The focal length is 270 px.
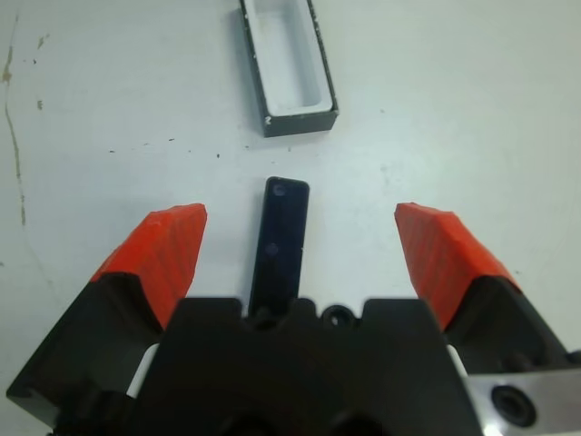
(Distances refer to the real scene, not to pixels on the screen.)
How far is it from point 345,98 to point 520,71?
0.154 metres

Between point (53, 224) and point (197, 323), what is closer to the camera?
point (197, 323)

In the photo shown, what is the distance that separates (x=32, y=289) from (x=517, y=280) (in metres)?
0.305

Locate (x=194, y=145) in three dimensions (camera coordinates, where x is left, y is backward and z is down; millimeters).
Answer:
(67, -173, -57)

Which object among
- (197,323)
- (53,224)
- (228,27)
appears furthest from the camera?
(228,27)

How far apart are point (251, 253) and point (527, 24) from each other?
30.4cm

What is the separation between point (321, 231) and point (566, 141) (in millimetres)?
214

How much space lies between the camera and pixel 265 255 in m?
0.154

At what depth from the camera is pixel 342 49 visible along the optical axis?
0.649 feet

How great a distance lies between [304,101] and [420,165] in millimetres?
93

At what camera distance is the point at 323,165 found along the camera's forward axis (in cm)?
18.3

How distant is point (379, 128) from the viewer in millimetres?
192

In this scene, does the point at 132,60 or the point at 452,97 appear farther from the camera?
the point at 452,97

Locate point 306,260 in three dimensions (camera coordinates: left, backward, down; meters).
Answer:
(-0.004, -0.172, 0.016)

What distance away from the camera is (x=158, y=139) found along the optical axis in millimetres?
171

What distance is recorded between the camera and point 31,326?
147 millimetres

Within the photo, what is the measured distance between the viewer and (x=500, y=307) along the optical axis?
2.74 inches

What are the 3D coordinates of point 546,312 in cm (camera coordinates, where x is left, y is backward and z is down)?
(-17.2, -18.6, 5.4)

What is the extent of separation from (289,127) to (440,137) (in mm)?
112

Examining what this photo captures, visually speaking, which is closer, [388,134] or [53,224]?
[53,224]

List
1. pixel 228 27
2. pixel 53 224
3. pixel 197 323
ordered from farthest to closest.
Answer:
pixel 228 27
pixel 53 224
pixel 197 323

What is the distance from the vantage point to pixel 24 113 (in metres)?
0.163

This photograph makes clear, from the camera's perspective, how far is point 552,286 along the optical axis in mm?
190
